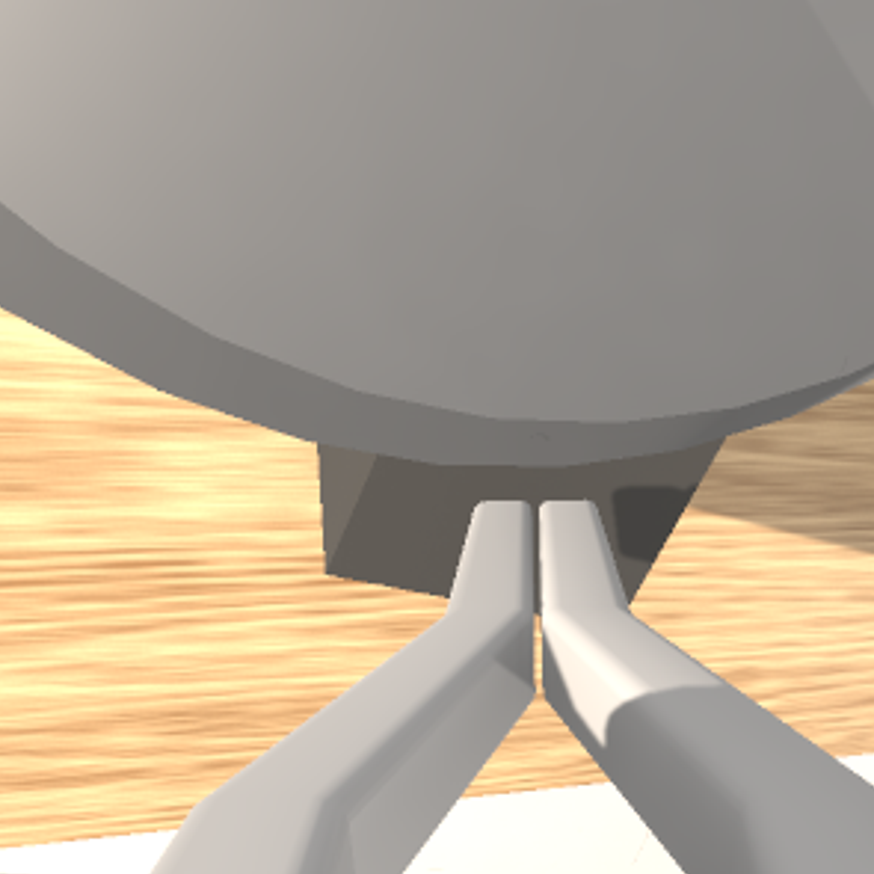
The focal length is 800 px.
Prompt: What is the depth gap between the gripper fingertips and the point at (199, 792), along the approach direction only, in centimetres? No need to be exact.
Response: 6 cm

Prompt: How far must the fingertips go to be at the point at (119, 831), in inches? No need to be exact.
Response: 7 in

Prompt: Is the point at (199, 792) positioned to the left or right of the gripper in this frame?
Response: Left

